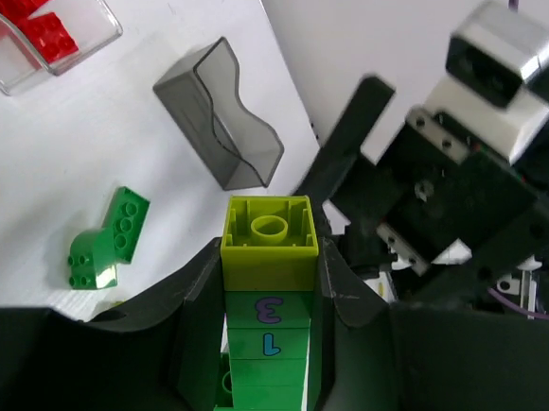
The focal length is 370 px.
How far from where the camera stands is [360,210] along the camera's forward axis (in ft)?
0.875

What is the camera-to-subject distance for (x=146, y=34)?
395 millimetres

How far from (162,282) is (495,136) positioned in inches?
7.88

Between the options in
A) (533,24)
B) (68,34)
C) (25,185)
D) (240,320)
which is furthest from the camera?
(68,34)

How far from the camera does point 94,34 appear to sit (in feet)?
1.116

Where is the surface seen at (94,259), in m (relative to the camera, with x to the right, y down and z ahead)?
(-0.137, 0.041, 0.281)

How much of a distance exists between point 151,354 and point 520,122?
0.219 meters

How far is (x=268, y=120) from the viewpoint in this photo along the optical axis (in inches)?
23.60

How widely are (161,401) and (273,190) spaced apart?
515 millimetres

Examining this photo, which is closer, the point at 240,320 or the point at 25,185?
the point at 240,320

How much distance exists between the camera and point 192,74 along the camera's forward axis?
363mm

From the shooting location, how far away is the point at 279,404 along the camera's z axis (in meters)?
0.169

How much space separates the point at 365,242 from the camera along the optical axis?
1.838 feet

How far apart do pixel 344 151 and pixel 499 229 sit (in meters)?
0.097

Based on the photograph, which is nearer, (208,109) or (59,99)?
(59,99)

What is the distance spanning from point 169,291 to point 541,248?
18.5 centimetres

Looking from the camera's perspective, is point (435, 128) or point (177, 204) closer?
point (435, 128)

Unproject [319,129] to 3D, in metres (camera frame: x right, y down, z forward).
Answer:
(0.099, -0.166, 0.817)

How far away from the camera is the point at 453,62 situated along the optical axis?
0.201 m

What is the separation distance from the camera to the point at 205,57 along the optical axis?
0.377 meters

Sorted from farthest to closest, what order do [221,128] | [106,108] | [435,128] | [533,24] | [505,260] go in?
[221,128], [106,108], [435,128], [505,260], [533,24]

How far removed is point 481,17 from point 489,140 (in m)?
0.069

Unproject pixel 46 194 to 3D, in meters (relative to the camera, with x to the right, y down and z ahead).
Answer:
(-0.176, -0.009, 0.286)
